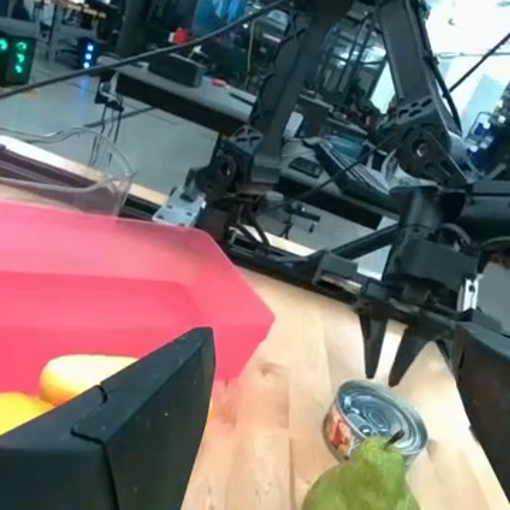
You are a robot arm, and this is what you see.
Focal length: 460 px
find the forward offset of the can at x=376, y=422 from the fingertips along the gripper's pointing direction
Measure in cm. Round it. 21 centimeters forward.
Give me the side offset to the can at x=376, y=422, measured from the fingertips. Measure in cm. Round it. Approximately 6 centimeters right.
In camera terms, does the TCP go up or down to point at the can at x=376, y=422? Shift down.
